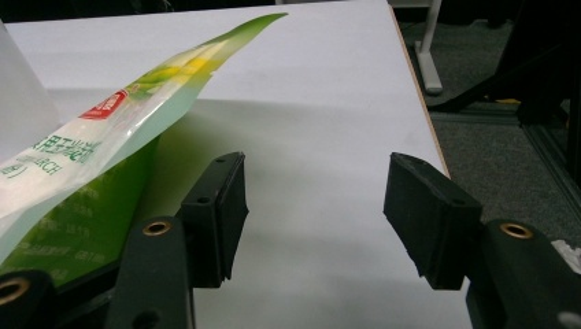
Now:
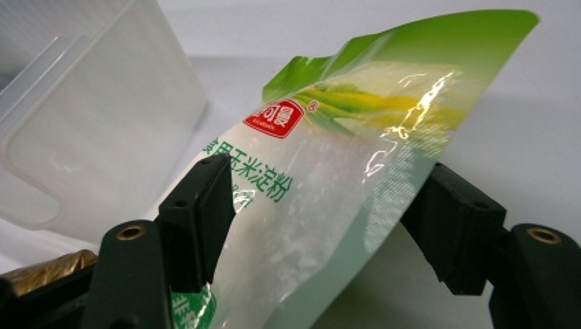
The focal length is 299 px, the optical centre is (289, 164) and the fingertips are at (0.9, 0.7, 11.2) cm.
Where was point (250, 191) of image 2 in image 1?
[63, 162]
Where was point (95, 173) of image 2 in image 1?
out of view
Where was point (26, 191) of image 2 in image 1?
out of view
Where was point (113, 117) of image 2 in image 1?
out of view
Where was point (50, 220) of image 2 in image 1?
out of view
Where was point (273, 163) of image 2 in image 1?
[92, 138]
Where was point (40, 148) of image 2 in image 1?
out of view
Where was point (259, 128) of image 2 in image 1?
[90, 116]
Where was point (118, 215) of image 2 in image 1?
out of view
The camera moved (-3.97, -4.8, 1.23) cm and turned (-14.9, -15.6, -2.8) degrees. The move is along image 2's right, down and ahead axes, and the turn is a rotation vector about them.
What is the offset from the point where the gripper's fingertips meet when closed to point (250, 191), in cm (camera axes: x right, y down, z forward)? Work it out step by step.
Match in image 1: (63, 162)
Lens distortion: small
With the camera's turn undone = (63, 162) rotated by (14.9, 15.6, 2.8) degrees = (168, 80)
Parallax in y = 80 - 191 = -111 px
Pixels from centre = 80 - 164 = -84 px
Depth = (focal length · move down - pixels from centre · move ahead) / parallax = (299 · (-4.8) - (-84) · 1.23) / (-111) = (-1435.2 - (-103.32)) / (-111) = -1331.88 / (-111) = 12.0 cm
Right of the camera = (x - centre x) · depth / focal length = (250 - 289) · 12.0 / 299 = -1.6 cm
Down from the camera = (y - centre y) · depth / focal length = (191 - 164) · 12.0 / 299 = 1.1 cm
Offset = (right, down, depth) - fingertips = (-1.6, 1.1, 12.0) - (0.9, 0.7, 11.2) = (-2.5, 0.4, 0.8) cm
Would the fingertips close on that exact spot? maybe
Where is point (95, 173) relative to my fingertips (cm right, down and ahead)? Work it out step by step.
Match in image 1: out of view, so can't triangulate
Depth by eye ≈ 14.8 cm
Right of the camera = (x - centre x) · depth / focal length = (95 - 289) · 14.8 / 299 = -9.6 cm
Down from the camera = (y - centre y) · depth / focal length = (173 - 164) · 14.8 / 299 = 0.4 cm
Offset = (right, down, depth) - fingertips = (-9.6, 0.4, 14.8) - (0.9, 0.7, 11.2) = (-10.5, -0.3, 3.6) cm
Would the fingertips close on that exact spot? no
